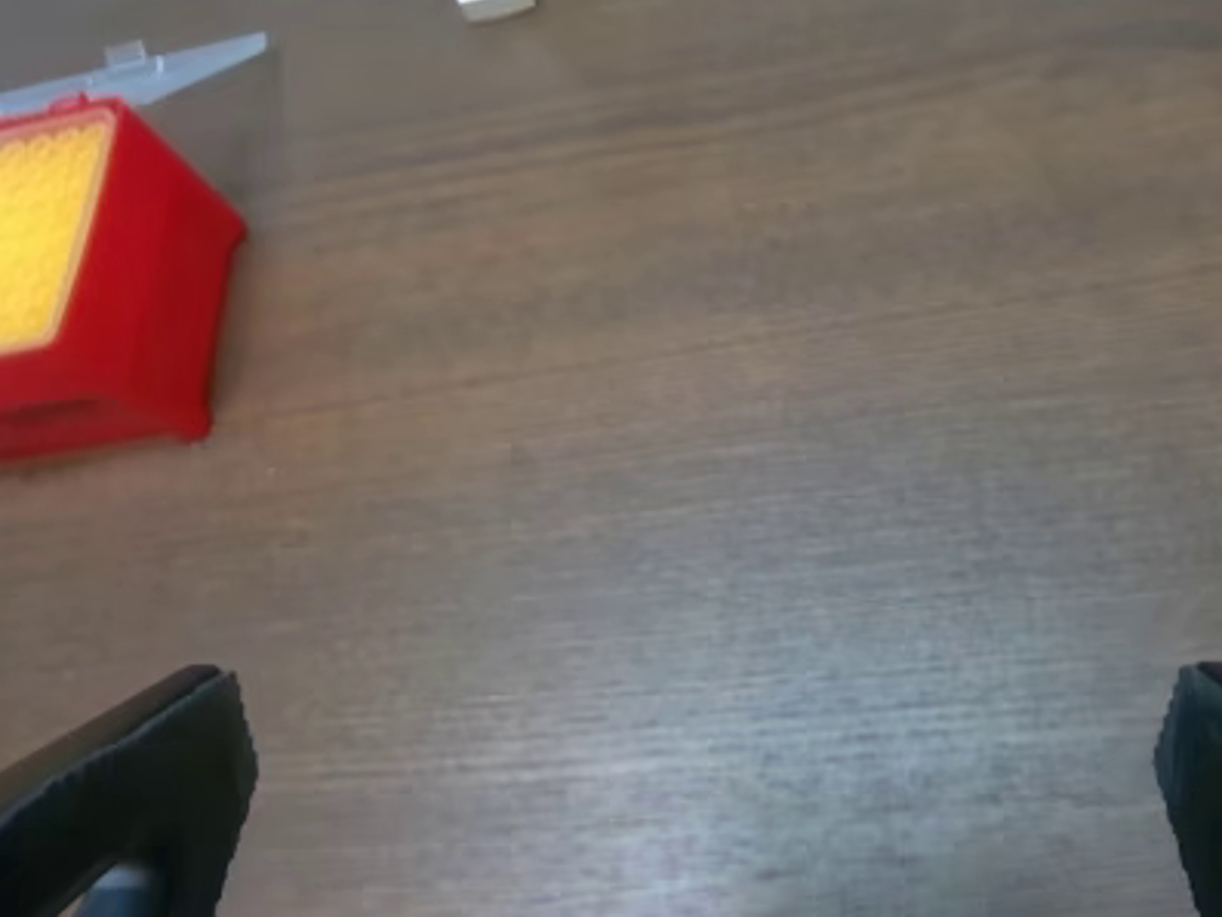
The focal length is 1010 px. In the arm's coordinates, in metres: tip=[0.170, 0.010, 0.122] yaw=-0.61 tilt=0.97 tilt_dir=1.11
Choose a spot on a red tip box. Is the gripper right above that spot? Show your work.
Red tip box: at (140, 336)
Where the gripper would land: (841, 790)
Gap right in the image: about -0.186 m
Gap up in the image: about 0.113 m
Image right, in the arm's axes = (cos(yaw), sin(yaw)) = (cos(-0.61), sin(-0.61)) = (0.820, -0.573)
Image up, in the arm's axes = (-sin(yaw), cos(yaw)) = (0.573, 0.820)
Move = gap right * image right + gap up * image up = -0.186 * (0.820, -0.573) + 0.113 * (0.573, 0.820) = (-0.088, 0.199) m
Target = tip + move = (0.170, 0.010) + (-0.088, 0.199) = (0.082, 0.209) m
Distance to move = sqrt((-0.088)^2 + 0.199^2) = 0.218 m
Lined up (within 0.02 m)? 0.218 >= 0.02, so no
